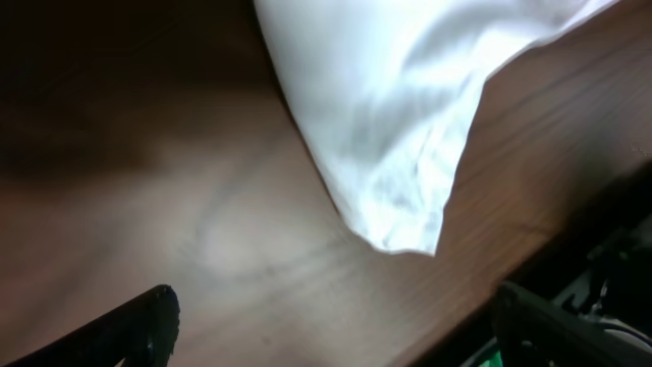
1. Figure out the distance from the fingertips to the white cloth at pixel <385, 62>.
The Euclidean distance from the gripper fingertips to the white cloth at pixel <385, 62> is 124 mm.
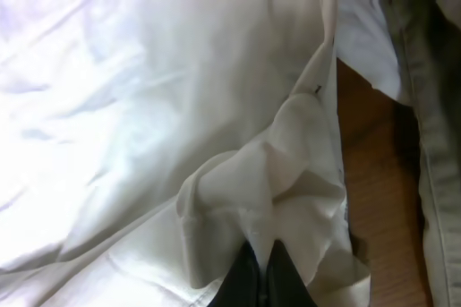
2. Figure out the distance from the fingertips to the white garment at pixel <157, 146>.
The Euclidean distance from the gripper fingertips to the white garment at pixel <157, 146> is 95 mm.
